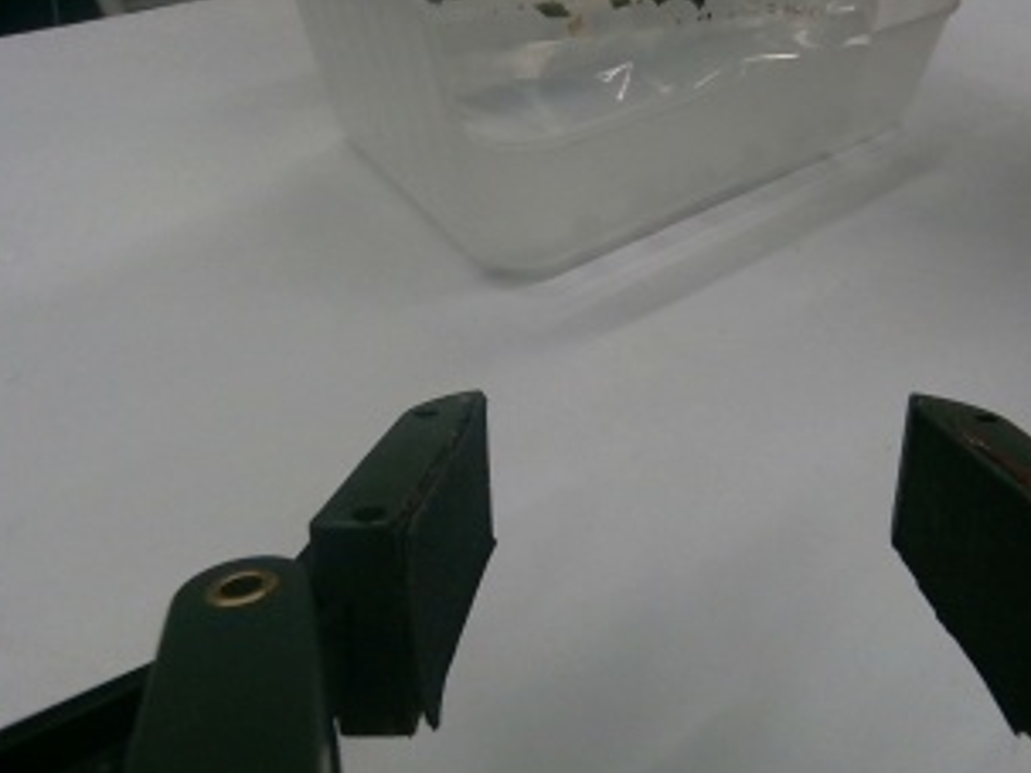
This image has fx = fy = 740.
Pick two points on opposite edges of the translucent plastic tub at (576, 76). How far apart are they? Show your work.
Actual size ≈ 20.8 cm
Opposite edges: (348, 134), (872, 134)
Size in the image = 872 - 348 = 524 px
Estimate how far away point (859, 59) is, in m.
0.27
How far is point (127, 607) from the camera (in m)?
0.16
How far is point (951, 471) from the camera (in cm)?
8.9
